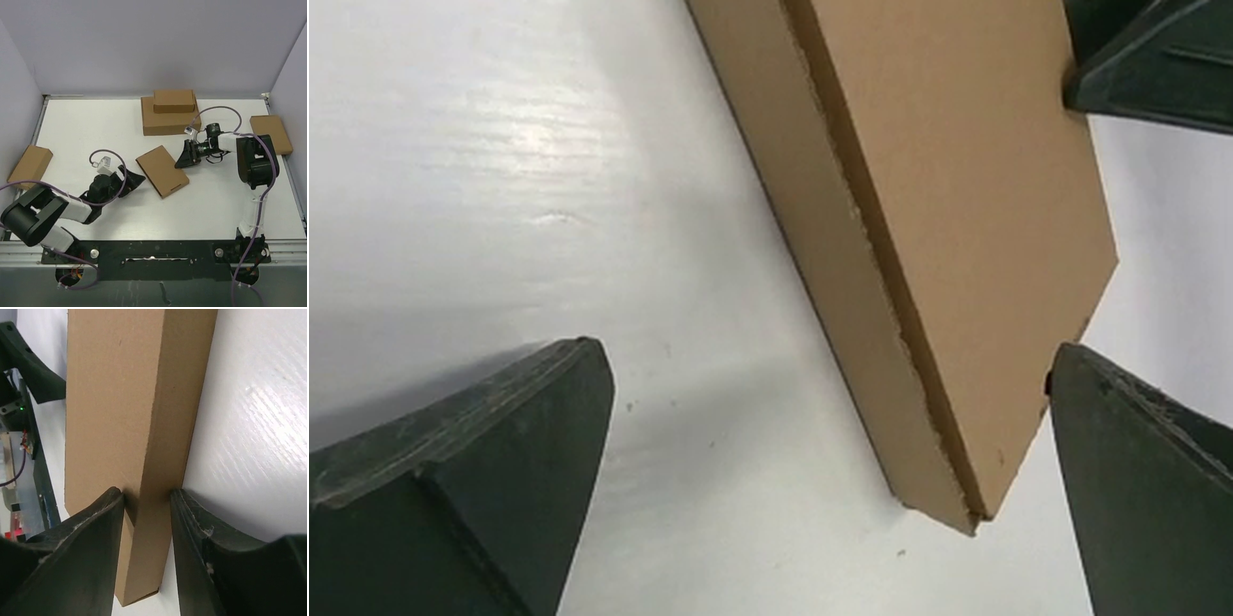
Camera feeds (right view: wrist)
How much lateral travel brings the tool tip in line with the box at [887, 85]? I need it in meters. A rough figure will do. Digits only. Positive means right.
0.01

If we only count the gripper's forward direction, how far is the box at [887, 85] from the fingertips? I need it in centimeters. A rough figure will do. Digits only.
6

